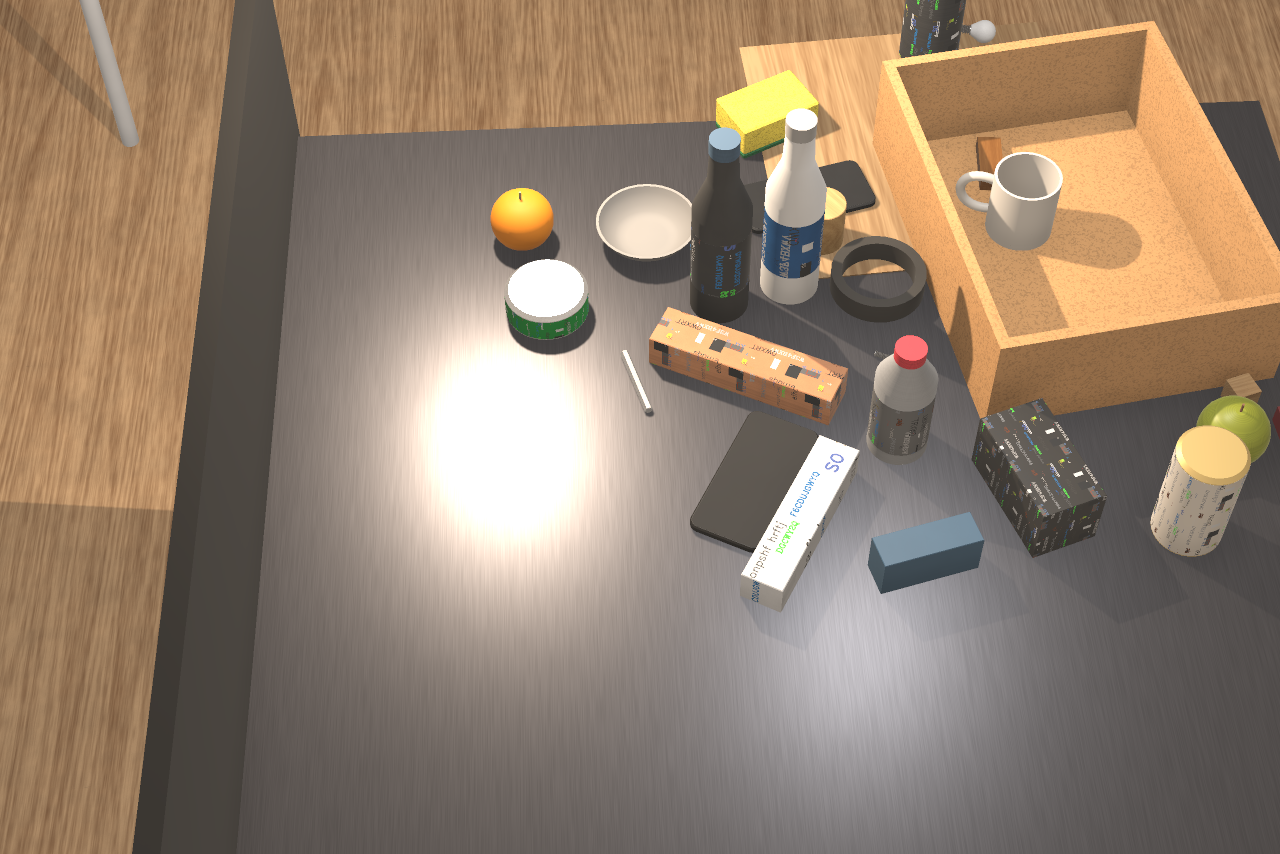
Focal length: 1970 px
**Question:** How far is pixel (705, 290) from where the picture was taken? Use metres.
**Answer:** 2.0

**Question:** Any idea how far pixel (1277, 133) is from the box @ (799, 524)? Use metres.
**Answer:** 1.8

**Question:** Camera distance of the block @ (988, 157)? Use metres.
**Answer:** 2.1

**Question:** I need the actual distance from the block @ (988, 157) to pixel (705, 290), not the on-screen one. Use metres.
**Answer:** 0.4

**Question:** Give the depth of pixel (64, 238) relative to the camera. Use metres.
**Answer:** 3.1

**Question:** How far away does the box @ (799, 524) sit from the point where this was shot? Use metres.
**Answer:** 1.8

